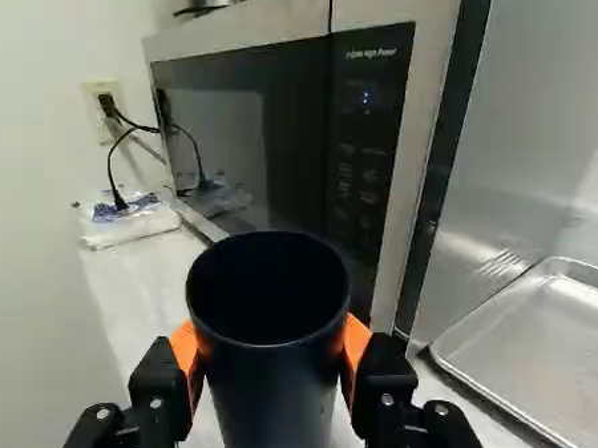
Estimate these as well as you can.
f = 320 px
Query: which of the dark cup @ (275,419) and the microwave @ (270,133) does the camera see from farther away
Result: microwave
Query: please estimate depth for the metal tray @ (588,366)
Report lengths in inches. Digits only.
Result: 12.5
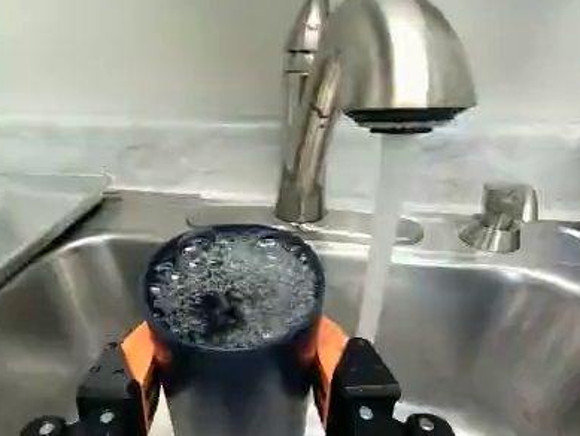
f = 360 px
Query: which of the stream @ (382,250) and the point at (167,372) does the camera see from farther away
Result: stream @ (382,250)
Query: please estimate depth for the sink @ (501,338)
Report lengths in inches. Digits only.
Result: 14.4
